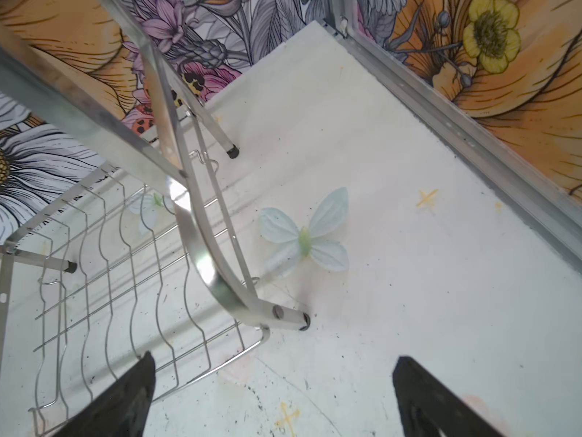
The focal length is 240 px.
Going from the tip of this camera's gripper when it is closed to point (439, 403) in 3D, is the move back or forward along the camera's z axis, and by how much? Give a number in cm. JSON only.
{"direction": "back", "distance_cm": 2.3}

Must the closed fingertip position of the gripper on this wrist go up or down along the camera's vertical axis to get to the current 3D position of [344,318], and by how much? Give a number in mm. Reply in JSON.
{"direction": "down", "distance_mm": 32}

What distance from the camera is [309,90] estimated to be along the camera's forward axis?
1.127 feet

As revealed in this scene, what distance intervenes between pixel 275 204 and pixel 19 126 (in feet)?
1.222

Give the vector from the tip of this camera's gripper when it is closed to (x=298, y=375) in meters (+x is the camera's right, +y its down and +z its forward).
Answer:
(0.014, 0.080, 0.128)

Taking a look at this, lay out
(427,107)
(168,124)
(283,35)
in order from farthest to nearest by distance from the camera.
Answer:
(283,35) > (427,107) > (168,124)

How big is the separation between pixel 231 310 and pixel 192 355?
17.4 centimetres

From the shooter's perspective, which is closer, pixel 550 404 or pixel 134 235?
pixel 550 404

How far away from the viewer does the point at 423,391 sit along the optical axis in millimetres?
74

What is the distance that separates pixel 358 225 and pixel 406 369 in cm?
17.8

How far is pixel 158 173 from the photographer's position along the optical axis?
0.118m

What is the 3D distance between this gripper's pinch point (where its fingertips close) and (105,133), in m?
0.107

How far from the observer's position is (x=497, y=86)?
26.6 cm

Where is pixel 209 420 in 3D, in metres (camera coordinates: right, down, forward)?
(-0.081, 0.186, 0.226)

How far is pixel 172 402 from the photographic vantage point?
0.242 m

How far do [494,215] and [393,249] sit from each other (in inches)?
3.36

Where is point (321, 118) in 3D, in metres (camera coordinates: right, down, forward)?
(0.037, -0.117, 0.319)

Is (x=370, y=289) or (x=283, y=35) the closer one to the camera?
(x=370, y=289)

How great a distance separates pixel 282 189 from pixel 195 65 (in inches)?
9.71

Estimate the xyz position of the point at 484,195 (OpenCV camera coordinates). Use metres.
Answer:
(0.172, -0.018, 0.232)

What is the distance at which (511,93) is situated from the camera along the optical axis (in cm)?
25.6

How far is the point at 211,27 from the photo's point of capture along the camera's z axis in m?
0.356

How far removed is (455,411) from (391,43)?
1.394 ft

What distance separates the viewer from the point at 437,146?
0.859 feet

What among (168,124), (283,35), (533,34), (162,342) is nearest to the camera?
(168,124)

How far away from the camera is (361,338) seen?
0.710ft

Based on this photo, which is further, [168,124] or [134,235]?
[134,235]
